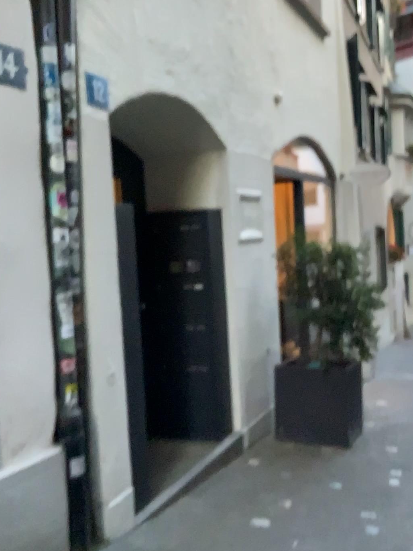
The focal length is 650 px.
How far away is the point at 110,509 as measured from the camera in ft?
10.9

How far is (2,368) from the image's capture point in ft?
8.74

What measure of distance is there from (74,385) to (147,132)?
82.9 inches

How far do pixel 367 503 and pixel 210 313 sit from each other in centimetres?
169

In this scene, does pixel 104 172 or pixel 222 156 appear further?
pixel 222 156

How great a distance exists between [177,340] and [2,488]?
2.24m

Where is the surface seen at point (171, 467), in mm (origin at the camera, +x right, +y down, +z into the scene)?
(-229, 1245, 4241)

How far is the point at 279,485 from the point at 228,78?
288 centimetres

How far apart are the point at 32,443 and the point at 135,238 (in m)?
2.28

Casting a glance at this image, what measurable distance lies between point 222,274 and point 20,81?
2374 millimetres

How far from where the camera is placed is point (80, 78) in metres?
3.11

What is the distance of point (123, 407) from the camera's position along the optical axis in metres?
3.43

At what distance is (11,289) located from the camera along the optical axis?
2714 mm

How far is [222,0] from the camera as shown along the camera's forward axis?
15.5 ft

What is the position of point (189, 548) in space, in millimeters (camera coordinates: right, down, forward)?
(-82, 1309, 3132)

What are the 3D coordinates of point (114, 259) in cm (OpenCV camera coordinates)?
(-47, -8, 330)

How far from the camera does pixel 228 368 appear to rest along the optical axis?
191 inches

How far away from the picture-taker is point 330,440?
4.98 meters

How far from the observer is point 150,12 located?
3.75 metres
